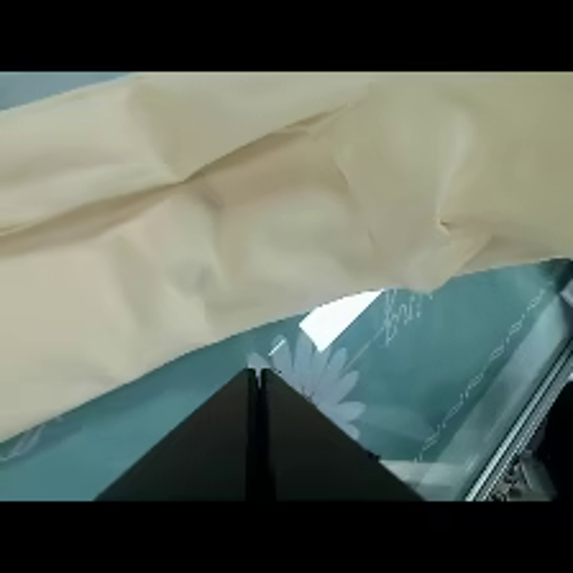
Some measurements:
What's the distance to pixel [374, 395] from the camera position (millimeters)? 429 mm.
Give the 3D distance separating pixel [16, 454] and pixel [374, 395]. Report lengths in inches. 9.5 in.
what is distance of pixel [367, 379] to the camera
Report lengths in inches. 16.6 in.
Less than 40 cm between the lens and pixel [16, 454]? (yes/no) Yes.
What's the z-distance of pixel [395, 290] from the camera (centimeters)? 43.2 cm.
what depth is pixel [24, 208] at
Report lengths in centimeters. 26.1 cm.
